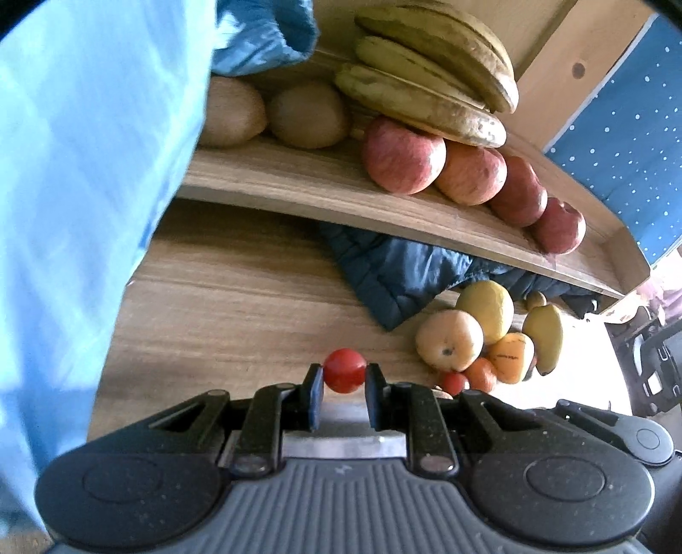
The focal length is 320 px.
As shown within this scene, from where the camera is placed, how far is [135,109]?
0.314 feet

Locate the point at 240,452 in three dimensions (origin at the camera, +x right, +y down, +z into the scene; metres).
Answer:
(-0.023, 0.036, 0.062)

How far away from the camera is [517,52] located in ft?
0.628

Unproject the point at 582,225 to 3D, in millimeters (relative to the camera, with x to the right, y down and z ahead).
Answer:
(260, -76, 265)

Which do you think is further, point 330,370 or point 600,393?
point 600,393

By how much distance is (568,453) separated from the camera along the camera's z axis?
0.051 meters

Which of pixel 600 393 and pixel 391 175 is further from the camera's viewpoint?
pixel 600 393

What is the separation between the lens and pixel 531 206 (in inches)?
10.06

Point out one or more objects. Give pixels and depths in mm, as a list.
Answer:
- wooden table (239,315): 207 mm
- light blue sleeve (85,191): 93 mm
- small red tomato (344,370): 128 mm

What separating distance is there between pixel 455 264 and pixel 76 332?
26.2cm

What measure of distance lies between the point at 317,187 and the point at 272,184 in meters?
0.031

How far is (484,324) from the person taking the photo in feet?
0.790

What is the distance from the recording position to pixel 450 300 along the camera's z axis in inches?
11.56

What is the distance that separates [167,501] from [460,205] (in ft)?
0.938

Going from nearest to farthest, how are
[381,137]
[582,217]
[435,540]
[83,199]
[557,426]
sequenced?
[435,540] → [557,426] → [83,199] → [381,137] → [582,217]

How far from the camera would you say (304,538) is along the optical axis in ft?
0.131

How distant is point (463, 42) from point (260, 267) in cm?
22.2

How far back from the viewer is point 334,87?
0.189m
